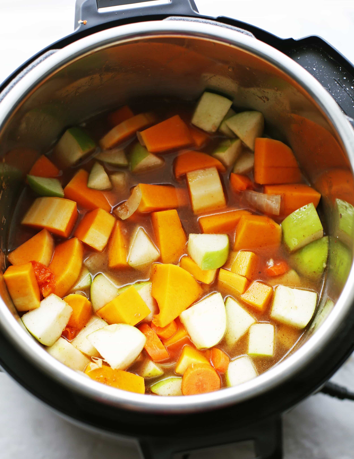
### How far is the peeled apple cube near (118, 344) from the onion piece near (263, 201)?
140 millimetres.

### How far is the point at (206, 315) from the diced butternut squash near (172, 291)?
28 millimetres.

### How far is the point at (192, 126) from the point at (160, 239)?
89 millimetres.

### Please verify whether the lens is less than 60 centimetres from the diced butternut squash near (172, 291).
Yes.

